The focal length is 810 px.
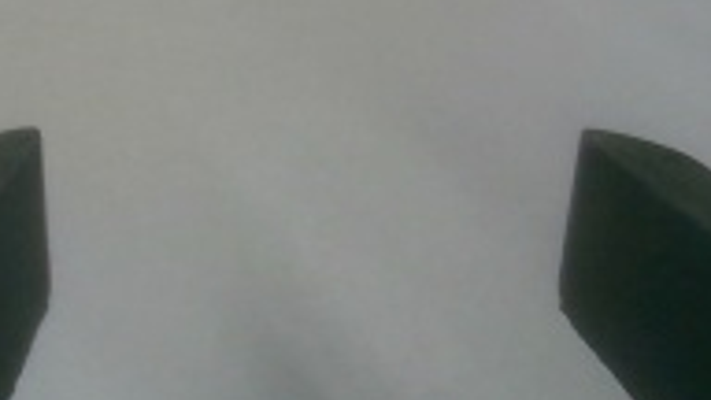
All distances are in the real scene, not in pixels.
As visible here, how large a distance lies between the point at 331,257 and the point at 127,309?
4.6cm

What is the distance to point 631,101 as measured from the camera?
214mm

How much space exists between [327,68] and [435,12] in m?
0.037

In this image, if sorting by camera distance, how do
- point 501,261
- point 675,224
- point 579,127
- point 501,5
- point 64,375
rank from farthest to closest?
point 501,5
point 579,127
point 501,261
point 64,375
point 675,224

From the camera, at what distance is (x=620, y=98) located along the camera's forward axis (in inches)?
8.43

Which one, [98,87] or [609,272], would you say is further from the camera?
[98,87]

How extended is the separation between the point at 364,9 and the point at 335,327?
96 millimetres

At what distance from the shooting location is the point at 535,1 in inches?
9.14

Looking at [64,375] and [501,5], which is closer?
[64,375]

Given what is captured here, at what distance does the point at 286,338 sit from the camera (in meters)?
0.172

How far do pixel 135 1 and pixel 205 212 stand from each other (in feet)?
0.248

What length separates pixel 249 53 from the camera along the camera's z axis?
0.215 m

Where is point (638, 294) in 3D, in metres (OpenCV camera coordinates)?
(0.029, 0.010, 0.090)

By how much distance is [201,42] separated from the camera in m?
0.216

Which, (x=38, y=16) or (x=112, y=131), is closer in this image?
(x=112, y=131)

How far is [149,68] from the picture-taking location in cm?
21.0

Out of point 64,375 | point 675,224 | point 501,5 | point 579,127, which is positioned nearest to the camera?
point 675,224

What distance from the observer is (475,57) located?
0.219 meters

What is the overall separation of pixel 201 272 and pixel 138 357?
0.92 inches

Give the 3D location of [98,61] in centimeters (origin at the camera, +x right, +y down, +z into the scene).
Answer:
(-7.0, -3.8, 21.0)

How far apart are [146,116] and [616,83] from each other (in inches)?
4.78

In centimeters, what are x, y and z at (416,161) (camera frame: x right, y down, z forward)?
(1.4, -1.0, 19.9)

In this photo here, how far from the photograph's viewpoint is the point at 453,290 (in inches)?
7.13
